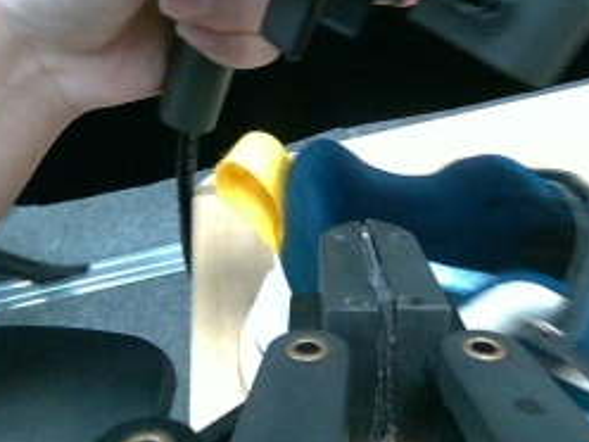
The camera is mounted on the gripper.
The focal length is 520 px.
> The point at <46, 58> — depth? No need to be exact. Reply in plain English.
From where the picture was taken, the point at <46, 58> is about 19 centimeters away.
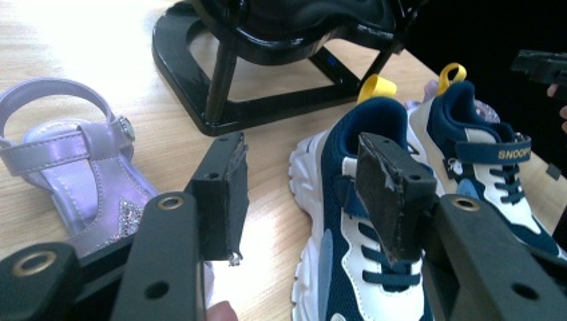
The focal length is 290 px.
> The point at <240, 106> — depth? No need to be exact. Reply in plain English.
From where the picture was taken, the point at <240, 106> is about 30 centimeters away.
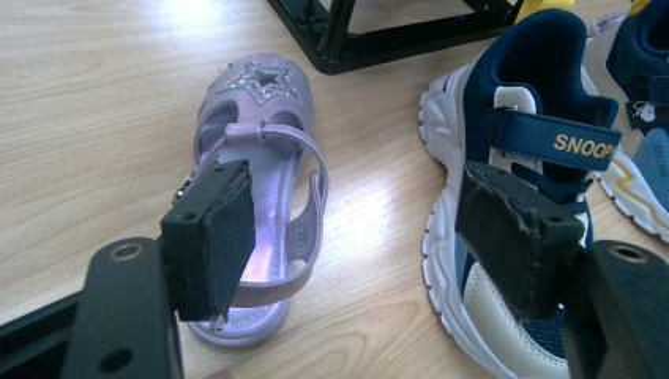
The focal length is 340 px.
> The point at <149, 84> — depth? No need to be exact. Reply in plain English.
From where the picture was taken, the point at <149, 84> is about 23 centimeters away.
